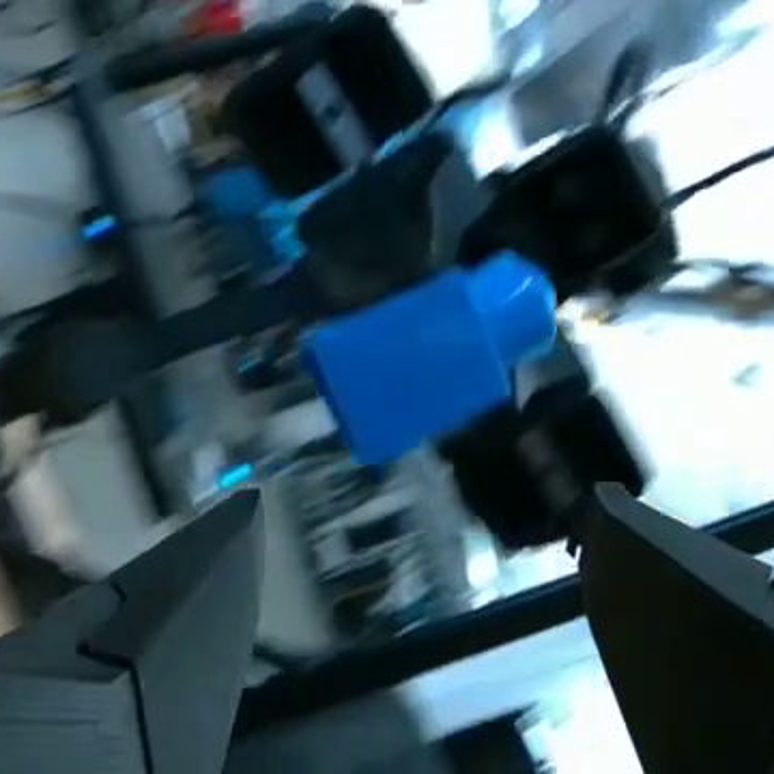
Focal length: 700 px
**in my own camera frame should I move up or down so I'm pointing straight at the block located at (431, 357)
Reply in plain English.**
Up, as the camera sees it.

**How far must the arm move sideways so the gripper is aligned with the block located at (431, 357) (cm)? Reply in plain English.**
Looks like 0.4 cm to the right.

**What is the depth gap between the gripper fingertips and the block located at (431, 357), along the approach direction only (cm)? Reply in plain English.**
3.5 cm along the approach axis.

